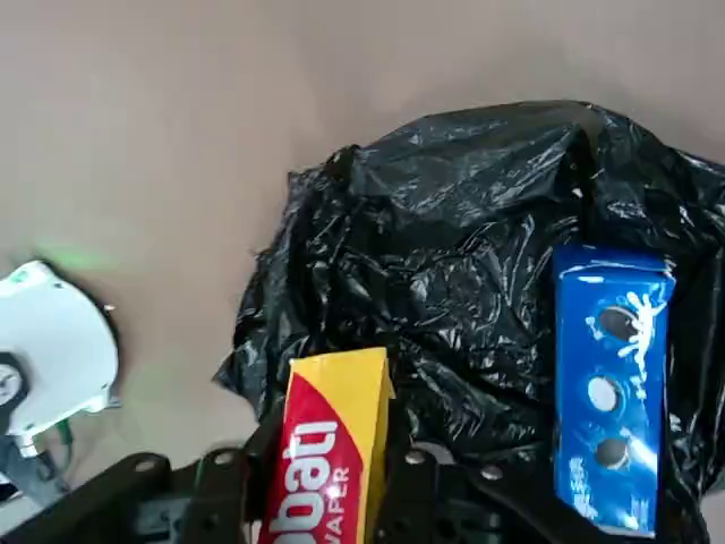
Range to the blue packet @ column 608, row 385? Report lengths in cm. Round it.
around 24 cm

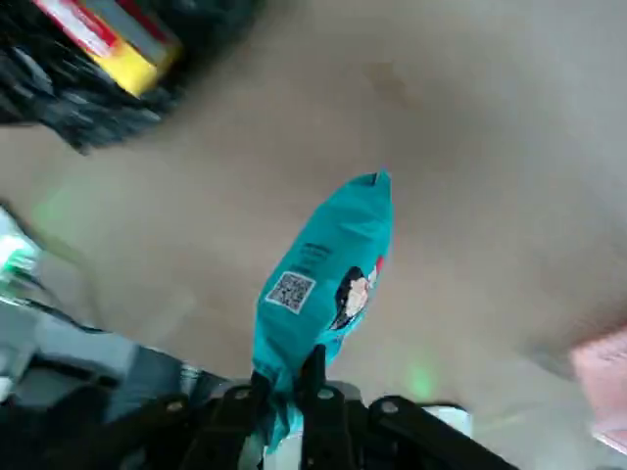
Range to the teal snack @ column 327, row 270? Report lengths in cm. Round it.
around 15 cm

